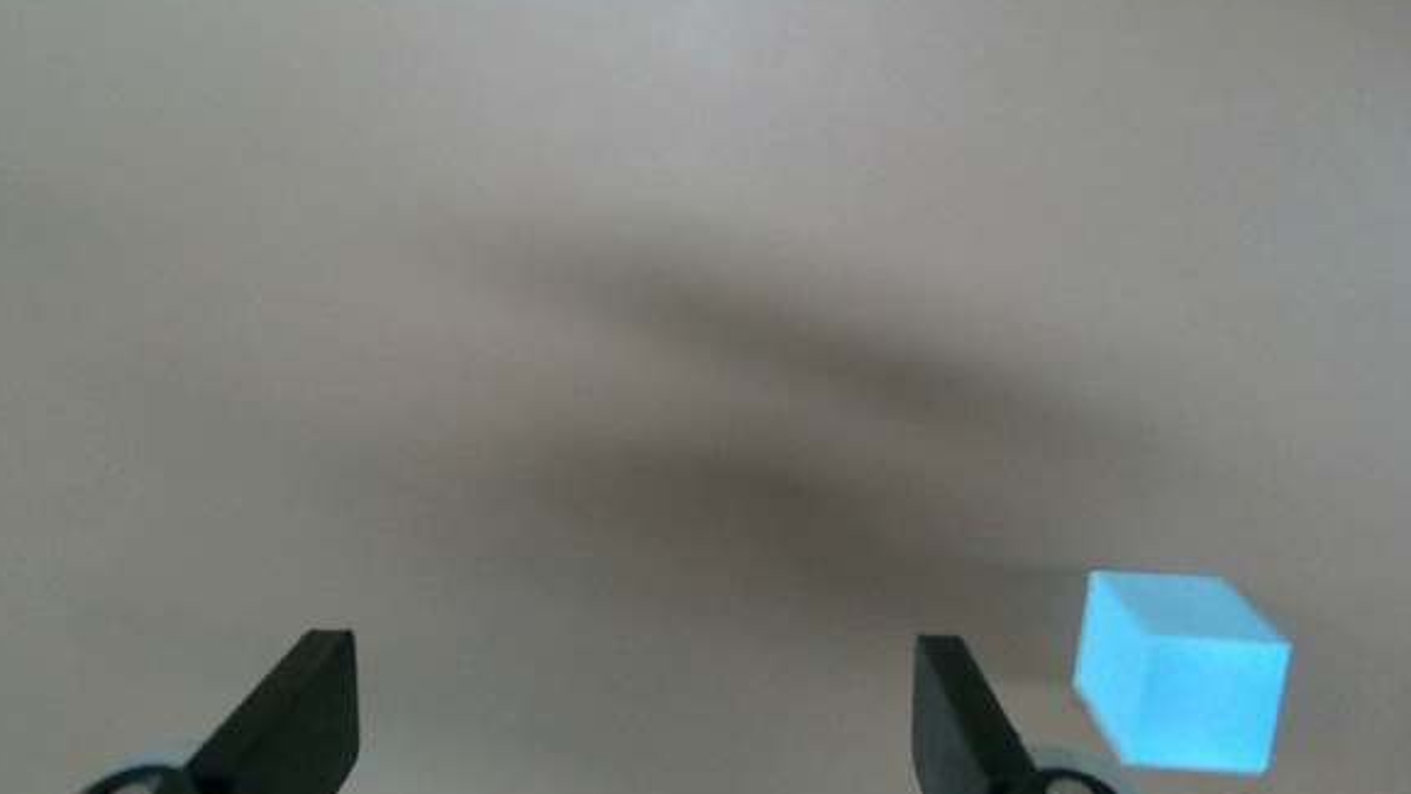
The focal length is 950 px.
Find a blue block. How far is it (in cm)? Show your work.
Location: (1182, 668)
Opposite edges: (1078, 663), (1282, 680)
Size in the image = √((1282 − 1078)² + (680 − 663)²) = 205 px
True size ≈ 8.3 cm
Distance from the camera = focal length × true size ÷ size in the image = 950 × 8.3 ÷ 205 = 38.5 cm
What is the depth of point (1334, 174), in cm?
39.8
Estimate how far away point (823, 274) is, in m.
0.417
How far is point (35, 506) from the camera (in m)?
0.454
